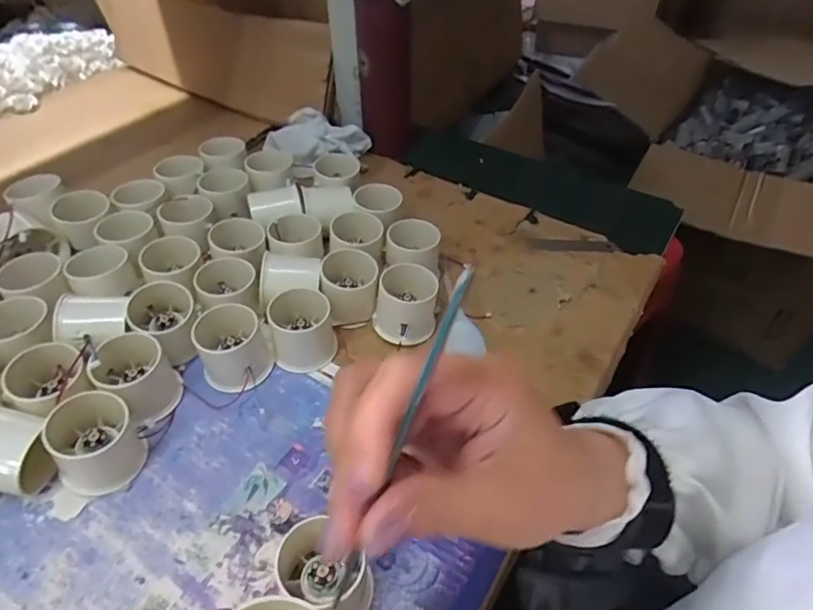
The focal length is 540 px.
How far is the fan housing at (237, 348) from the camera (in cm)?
44.2
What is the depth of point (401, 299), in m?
0.453
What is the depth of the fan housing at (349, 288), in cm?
49.4
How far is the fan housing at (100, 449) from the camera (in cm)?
38.3
